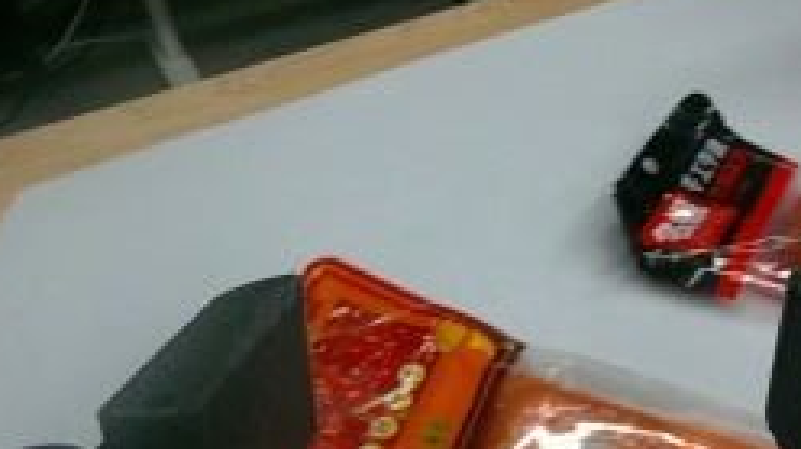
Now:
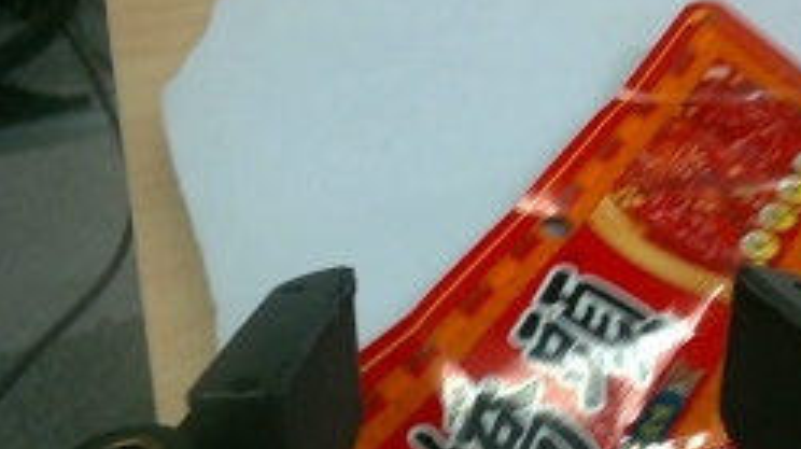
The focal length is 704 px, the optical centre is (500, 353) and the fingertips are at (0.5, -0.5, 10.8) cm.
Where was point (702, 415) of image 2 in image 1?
out of view
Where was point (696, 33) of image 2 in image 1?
[319, 284]
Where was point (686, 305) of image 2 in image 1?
out of view
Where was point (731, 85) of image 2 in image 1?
[353, 318]
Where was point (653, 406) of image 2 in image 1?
out of view
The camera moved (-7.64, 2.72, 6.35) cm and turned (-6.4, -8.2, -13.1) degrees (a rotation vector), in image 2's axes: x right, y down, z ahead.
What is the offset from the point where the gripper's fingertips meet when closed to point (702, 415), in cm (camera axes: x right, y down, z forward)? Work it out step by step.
Match in image 1: out of view, so can't triangulate
Estimated depth ≈ 14.5 cm
Right of the camera = (x − centre x) × depth / focal length = (702 − 500) × 14.5 / 704 = 4.2 cm
Down from the camera = (y − centre y) × depth / focal length = (415 − 353) × 14.5 / 704 = 1.3 cm
Offset = (right, down, depth) − fingertips = (4.2, 1.3, 14.5) − (0.5, -0.5, 10.8) = (3.7, 1.8, 3.7) cm
Is that point where the fingertips would close? no
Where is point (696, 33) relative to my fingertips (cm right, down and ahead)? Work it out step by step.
Match in image 1: (319, 284)
Lens distortion: small
Corrected for the turn = (319, 284) rotated by (6.4, 8.2, 13.1) degrees = (449, 179)
Disparity in x = 449 − 696 = -247 px
Pixels from centre = 449 − 500 = -51 px
Depth = (focal length × move right − pixels from centre × move ahead) / disparity = (704 × (-7.64) − (-51) × 6.35) / (-247) = (-5378.56 − (-323.85)) / (-247) = -5054.71 / (-247) = 20.5 cm
Right of the camera = (x − centre x) × depth / focal length = (696 − 500) × 20.5 / 704 = 5.7 cm
Down from the camera = (y − centre y) × depth / focal length = (33 − 353) × 20.5 / 704 = -9.3 cm
Offset = (right, down, depth) − fingertips = (5.7, -9.3, 20.5) − (0.5, -0.5, 10.8) = (5.2, -8.8, 9.7) cm
Is that point where the fingertips would close? no
